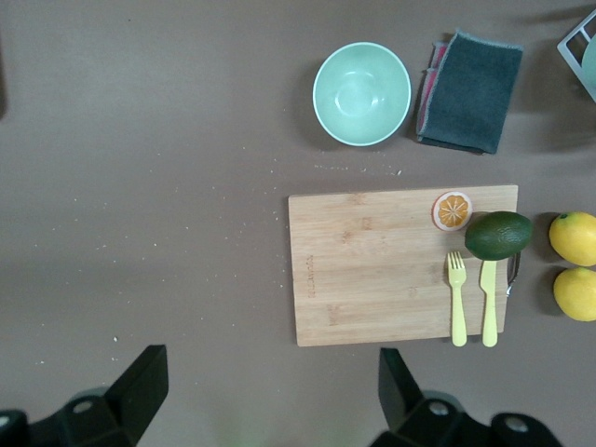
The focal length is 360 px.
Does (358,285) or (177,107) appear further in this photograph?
(358,285)

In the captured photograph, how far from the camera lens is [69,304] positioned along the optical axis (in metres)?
0.547

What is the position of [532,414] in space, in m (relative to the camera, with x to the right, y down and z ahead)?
(0.405, 0.332, 0.623)

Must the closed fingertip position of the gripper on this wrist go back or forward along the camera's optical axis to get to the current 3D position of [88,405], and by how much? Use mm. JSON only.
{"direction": "back", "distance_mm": 56}

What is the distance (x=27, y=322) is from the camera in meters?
0.552

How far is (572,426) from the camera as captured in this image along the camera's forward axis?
0.631 m

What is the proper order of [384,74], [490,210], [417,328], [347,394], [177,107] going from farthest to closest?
[347,394] → [417,328] → [490,210] → [177,107] → [384,74]

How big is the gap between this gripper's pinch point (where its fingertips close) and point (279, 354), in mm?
442

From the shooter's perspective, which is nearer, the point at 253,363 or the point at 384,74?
the point at 384,74

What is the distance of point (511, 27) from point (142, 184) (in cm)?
54.1

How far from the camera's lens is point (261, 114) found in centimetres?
48.7

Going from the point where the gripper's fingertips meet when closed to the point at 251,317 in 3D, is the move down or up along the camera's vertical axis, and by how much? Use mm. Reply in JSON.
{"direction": "down", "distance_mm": 84}

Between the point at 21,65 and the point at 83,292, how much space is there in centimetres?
32.1

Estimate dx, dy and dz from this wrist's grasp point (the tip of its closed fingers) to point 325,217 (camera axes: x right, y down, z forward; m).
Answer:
(0.046, -0.070, 0.348)

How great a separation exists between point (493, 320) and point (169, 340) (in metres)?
0.507

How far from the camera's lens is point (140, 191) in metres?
0.507

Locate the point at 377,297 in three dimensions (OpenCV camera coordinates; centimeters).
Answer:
(11.7, 11.0, 54.5)

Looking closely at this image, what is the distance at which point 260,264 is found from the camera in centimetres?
54.0

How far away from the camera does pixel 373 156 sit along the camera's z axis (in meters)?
0.505

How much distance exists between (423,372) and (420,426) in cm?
56.0

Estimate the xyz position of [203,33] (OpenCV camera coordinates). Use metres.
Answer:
(-0.124, -0.247, 0.460)

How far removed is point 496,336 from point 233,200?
18.63 inches

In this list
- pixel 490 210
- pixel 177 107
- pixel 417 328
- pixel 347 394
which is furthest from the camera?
pixel 347 394

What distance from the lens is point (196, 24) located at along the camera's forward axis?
17.99 inches

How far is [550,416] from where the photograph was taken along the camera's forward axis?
2.049 ft

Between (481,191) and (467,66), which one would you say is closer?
(467,66)

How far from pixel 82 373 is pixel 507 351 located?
2.286 ft
